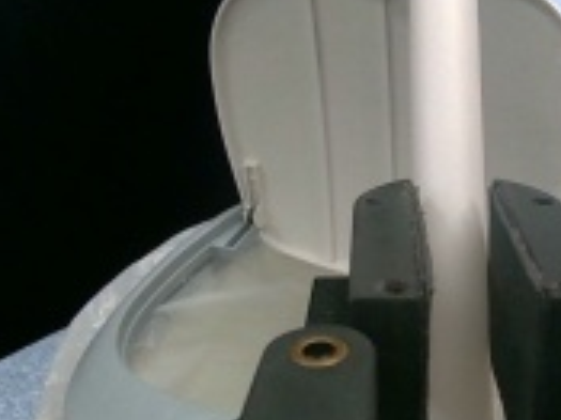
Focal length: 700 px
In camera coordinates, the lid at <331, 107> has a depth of 31.2 centimetres.
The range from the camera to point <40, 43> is 123.7 centimetres.
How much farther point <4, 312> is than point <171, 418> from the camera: 114.1 centimetres.
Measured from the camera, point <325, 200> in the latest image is 33.9 centimetres away.
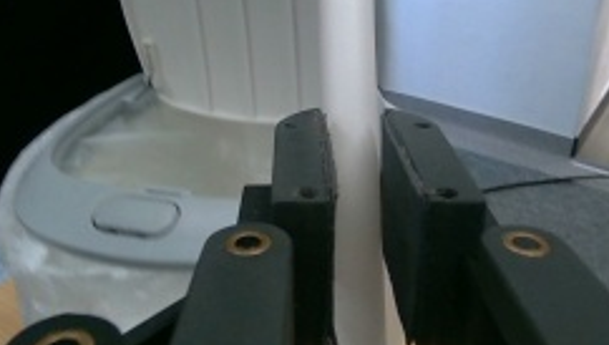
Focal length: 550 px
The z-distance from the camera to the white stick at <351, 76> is 10.1 centimetres.
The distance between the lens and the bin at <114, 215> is 25.0 centimetres.
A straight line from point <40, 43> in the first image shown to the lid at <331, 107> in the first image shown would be 104.1 centimetres long.
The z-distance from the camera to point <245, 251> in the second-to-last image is 35.5 centimetres.
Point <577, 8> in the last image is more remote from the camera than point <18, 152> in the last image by 23.3 centimetres.
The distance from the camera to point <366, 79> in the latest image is 10.2 centimetres.
